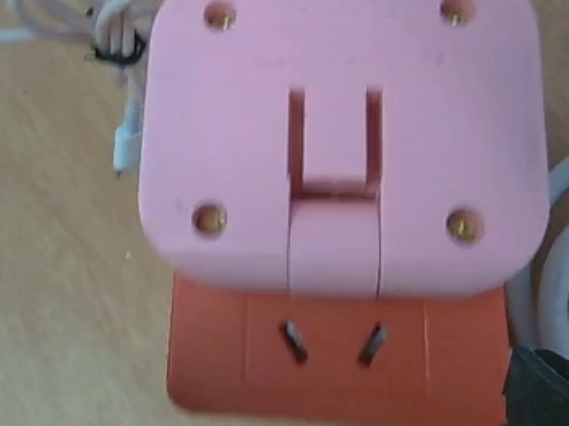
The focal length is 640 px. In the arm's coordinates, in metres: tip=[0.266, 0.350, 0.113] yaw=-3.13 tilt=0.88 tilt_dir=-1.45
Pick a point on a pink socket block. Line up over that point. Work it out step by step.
Pink socket block: pixel (349, 115)
Going straight down, the gripper lands at: (243, 393)
Error right in the picture ≈ 0.020 m
Error up in the picture ≈ 0.042 m
Picture right, in the arm's axes = (cos(yaw), sin(yaw)) = (cos(-3.13), sin(-3.13)) = (-1.000, -0.012)
Picture up, in the arm's axes = (-sin(yaw), cos(yaw)) = (0.012, -1.000)
Move = error right × picture right + error up × picture up = 0.020 × (-1.000, -0.012) + 0.042 × (0.012, -1.000) = (-0.019, -0.042) m
Target = tip + move = (0.266, 0.350) + (-0.019, -0.042) = (0.247, 0.308) m
Length of the move = √((-0.019)² + (-0.042)²) = 0.046 m
Already lined up (within 0.02 m)? 0.046 ≥ 0.02, so no
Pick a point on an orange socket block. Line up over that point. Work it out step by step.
Orange socket block: pixel (381, 360)
Going straight down, the gripper lands at: (243, 393)
Error right in the picture ≈ 0.024 m
Error up in the picture ≈ 0.006 m
Picture right, in the arm's axes = (cos(yaw), sin(yaw)) = (cos(-3.13), sin(-3.13)) = (-1.000, -0.012)
Picture up, in the arm's axes = (-sin(yaw), cos(yaw)) = (0.012, -1.000)
Move = error right × picture right + error up × picture up = 0.024 × (-1.000, -0.012) + 0.006 × (0.012, -1.000) = (-0.024, -0.006) m
Target = tip + move = (0.266, 0.350) + (-0.024, -0.006) = (0.242, 0.344) m
Length of the move = √((-0.024)² + (-0.006)²) = 0.025 m
Already lined up (within 0.02 m)? 0.025 ≥ 0.02, so no
